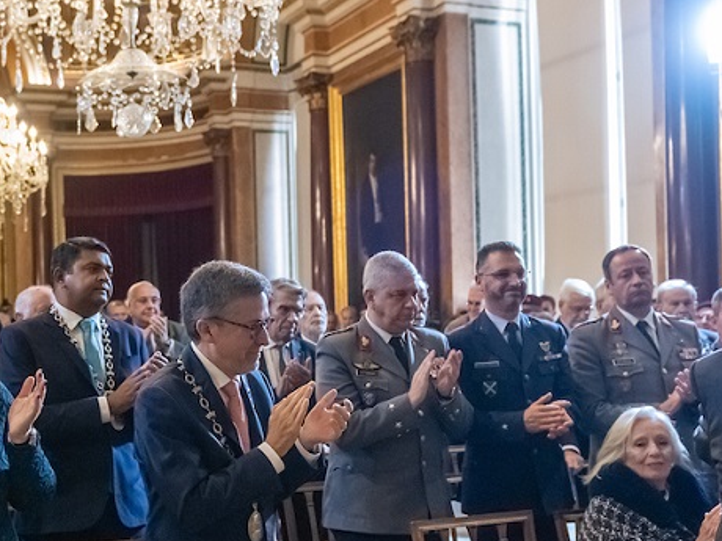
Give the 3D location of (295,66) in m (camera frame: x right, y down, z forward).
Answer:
(-0.66, -2.03, 11.27)

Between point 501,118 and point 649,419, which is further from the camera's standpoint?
point 501,118

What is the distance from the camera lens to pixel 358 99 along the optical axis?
30.8 ft

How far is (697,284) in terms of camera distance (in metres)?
6.26

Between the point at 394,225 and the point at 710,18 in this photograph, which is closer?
the point at 710,18

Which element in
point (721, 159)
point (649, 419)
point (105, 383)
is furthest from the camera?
point (721, 159)

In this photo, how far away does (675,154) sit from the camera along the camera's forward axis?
637cm

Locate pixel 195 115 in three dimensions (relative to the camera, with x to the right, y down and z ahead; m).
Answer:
(-1.90, -1.77, 12.79)

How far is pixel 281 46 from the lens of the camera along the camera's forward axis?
12.1m

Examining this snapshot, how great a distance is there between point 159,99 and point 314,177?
13.9 ft

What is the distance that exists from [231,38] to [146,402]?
4326 mm

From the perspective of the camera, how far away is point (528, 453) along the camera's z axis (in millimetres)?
3868

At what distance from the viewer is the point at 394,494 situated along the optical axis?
3.52 meters

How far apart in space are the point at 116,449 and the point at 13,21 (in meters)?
3.32

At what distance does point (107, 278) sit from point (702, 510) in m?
2.01

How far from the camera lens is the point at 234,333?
2.45 meters

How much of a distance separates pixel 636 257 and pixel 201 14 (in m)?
3.06

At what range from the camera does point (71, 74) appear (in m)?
13.8

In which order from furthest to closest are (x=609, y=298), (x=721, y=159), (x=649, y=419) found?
(x=721, y=159) > (x=609, y=298) > (x=649, y=419)

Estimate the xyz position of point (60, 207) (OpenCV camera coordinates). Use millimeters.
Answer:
(-3677, -765, 13480)

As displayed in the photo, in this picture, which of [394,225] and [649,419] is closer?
[649,419]

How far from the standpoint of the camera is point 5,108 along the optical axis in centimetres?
964

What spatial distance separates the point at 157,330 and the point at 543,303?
2688 millimetres
